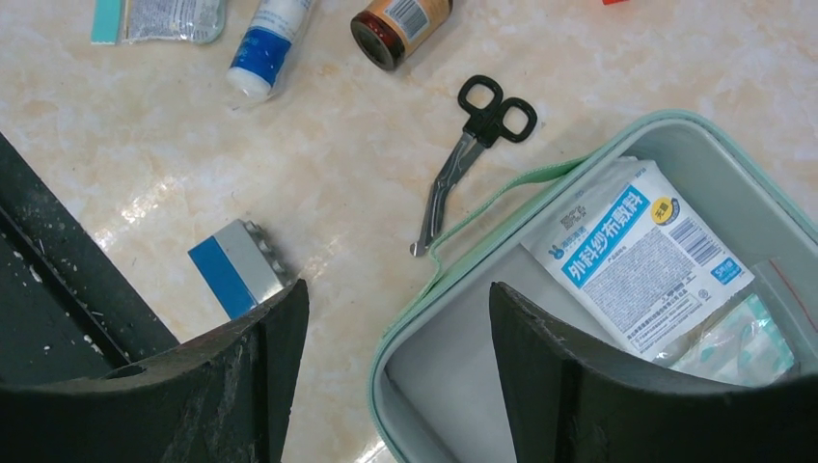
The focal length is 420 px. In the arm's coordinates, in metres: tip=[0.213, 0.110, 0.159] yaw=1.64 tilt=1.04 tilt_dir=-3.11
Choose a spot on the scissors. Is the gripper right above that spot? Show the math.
Scissors: at (484, 129)
Going straight down, the gripper lands at: (387, 299)
Gap right in the image ≈ 0.071 m
Gap up in the image ≈ 0.126 m
Image right, in the arm's axes = (cos(yaw), sin(yaw)) = (cos(1.64), sin(1.64)) = (-0.069, 0.998)
Image up, in the arm's axes = (-sin(yaw), cos(yaw)) = (-0.998, -0.069)
Move = gap right · image right + gap up · image up = 0.071 · (-0.069, 0.998) + 0.126 · (-0.998, -0.069) = (-0.131, 0.062) m
Goal = tip + move = (0.213, 0.110) + (-0.131, 0.062) = (0.082, 0.172) m
Length of the move = √((-0.131)² + 0.062²) = 0.145 m
Lined up (within 0.02 m)? 0.145 ≥ 0.02, so no
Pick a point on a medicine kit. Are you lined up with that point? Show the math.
Medicine kit: at (748, 236)
Going straight down, the gripper lands at: (387, 299)
Gap right in the image ≈ 0.224 m
Gap up in the image ≈ 0.040 m
Image right, in the arm's axes = (cos(yaw), sin(yaw)) = (cos(1.64), sin(1.64)) = (-0.069, 0.998)
Image up, in the arm's axes = (-sin(yaw), cos(yaw)) = (-0.998, -0.069)
Move = gap right · image right + gap up · image up = 0.224 · (-0.069, 0.998) + 0.040 · (-0.998, -0.069) = (-0.055, 0.221) m
Goal = tip + move = (0.213, 0.110) + (-0.055, 0.221) = (0.158, 0.331) m
Length of the move = √((-0.055)² + 0.221²) = 0.228 m
Lined up (within 0.02 m)? 0.228 ≥ 0.02, so no
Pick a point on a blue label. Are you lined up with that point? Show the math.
Blue label: at (632, 204)
Going straight down, the gripper lands at: (387, 299)
Gap right in the image ≈ 0.155 m
Gap up in the image ≈ 0.060 m
Image right, in the arm's axes = (cos(yaw), sin(yaw)) = (cos(1.64), sin(1.64)) = (-0.069, 0.998)
Image up, in the arm's axes = (-sin(yaw), cos(yaw)) = (-0.998, -0.069)
Move = gap right · image right + gap up · image up = 0.155 · (-0.069, 0.998) + 0.060 · (-0.998, -0.069) = (-0.071, 0.151) m
Goal = tip + move = (0.213, 0.110) + (-0.071, 0.151) = (0.142, 0.261) m
Length of the move = √((-0.071)² + 0.151²) = 0.167 m
Lined up (within 0.02 m)? 0.167 ≥ 0.02, so no
